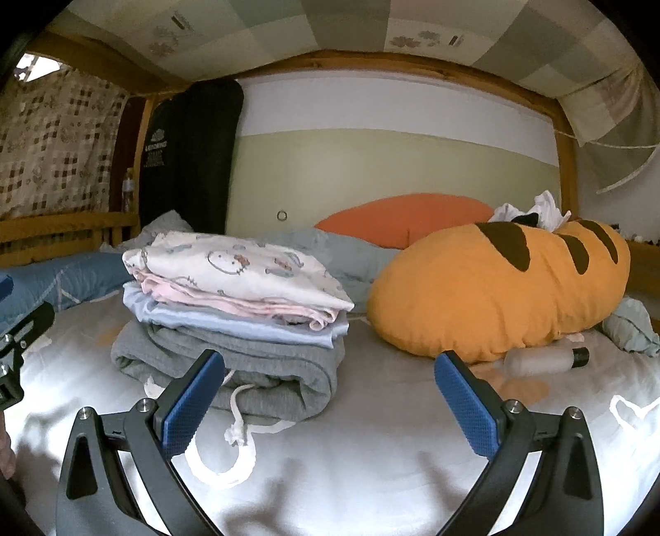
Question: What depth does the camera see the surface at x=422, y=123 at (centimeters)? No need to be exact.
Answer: 78 cm

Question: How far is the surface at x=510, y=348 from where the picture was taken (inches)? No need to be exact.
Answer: 11 in

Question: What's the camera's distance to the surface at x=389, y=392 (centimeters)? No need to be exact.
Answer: 26 cm

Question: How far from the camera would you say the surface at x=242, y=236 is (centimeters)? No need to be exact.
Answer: 94 cm

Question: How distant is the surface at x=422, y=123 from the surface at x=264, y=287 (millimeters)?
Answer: 894 mm

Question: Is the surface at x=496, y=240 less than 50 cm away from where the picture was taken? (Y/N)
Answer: Y

